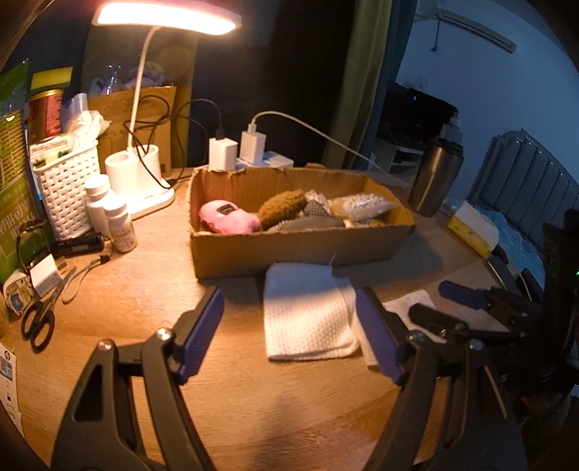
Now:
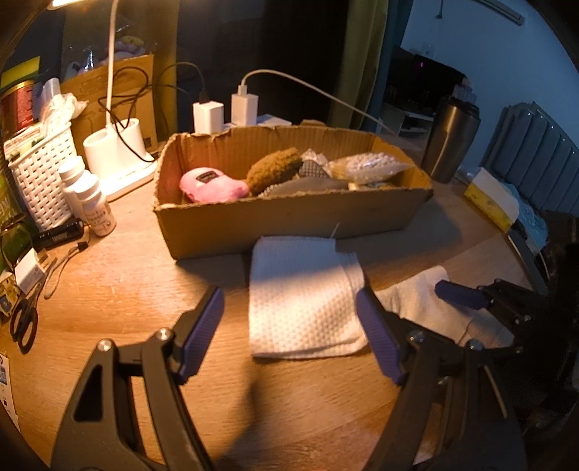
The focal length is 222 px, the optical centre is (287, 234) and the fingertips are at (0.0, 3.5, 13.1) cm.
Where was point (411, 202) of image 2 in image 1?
[397, 236]
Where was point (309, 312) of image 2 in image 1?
[314, 323]
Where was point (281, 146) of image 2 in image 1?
[288, 185]
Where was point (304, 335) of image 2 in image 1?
[310, 340]
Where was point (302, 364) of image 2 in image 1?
[308, 365]
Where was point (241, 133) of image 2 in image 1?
[254, 172]
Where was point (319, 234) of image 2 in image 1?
[319, 262]
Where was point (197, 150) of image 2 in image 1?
[215, 183]
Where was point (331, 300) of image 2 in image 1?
[330, 313]
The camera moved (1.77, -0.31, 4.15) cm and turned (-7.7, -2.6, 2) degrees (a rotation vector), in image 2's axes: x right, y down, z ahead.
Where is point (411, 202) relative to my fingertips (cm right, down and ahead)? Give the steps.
Same point in image 1: (397, 236)
Lens distortion: too large to triangulate
Depth by eye ≈ 19.5 cm
Right of the camera ≈ 12.3 cm
Down from the camera ≈ -3.1 cm
From the fingertips = (right, down, depth) − fingertips = (12.3, -3.1, 19.5) − (0.0, 3.5, 13.1) = (12.3, -6.6, 6.4) cm
Between the fingers? no
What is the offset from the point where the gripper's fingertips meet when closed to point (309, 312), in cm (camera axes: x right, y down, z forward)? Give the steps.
Same point in image 1: (314, 323)
Lens distortion: too large to triangulate
Depth by eye ≈ 15.3 cm
Right of the camera ≈ 1.6 cm
Down from the camera ≈ 5.7 cm
From the fingertips = (right, down, depth) − fingertips = (1.6, 5.7, 15.3) − (0.0, 3.5, 13.1) = (1.6, 2.2, 2.2) cm
Between the fingers? no
